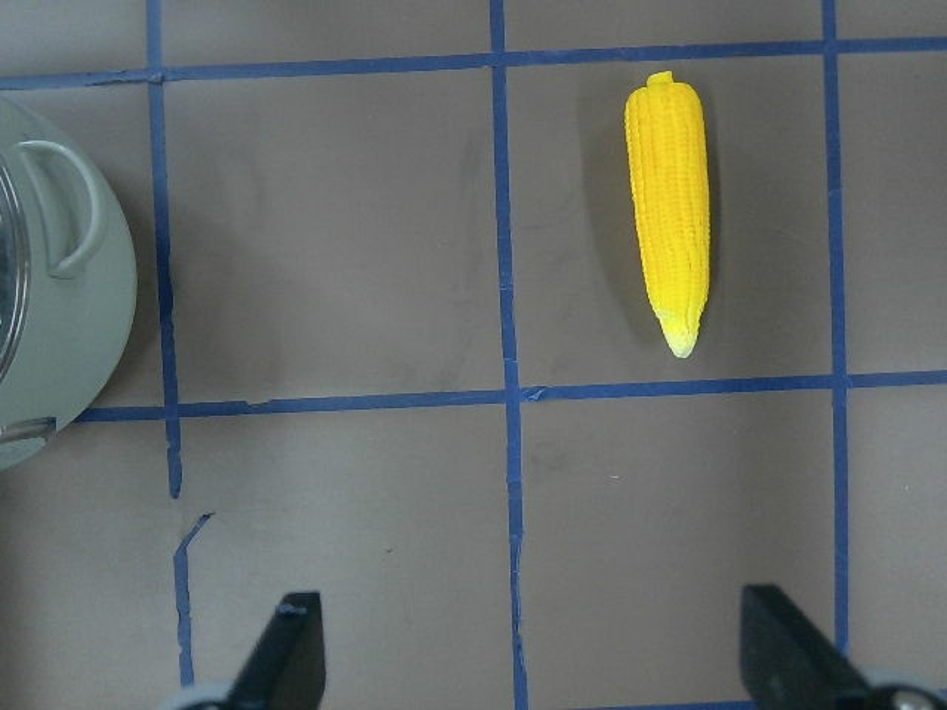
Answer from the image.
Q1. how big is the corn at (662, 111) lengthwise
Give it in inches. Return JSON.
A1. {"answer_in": 7.4}

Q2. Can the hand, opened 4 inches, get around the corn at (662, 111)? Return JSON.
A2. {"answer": true}

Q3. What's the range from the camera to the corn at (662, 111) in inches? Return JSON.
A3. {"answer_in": 17.3}

